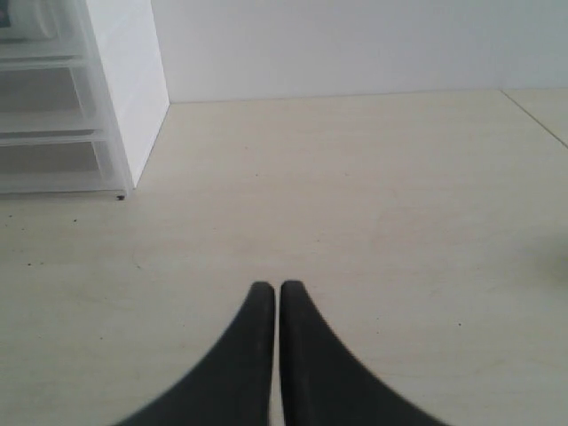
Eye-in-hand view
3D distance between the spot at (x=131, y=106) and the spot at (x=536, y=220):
43 centimetres
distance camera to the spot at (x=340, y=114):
63 centimetres
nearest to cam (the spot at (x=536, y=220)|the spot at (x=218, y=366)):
the spot at (x=218, y=366)
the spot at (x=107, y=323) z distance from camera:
33 centimetres
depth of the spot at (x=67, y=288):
37 centimetres
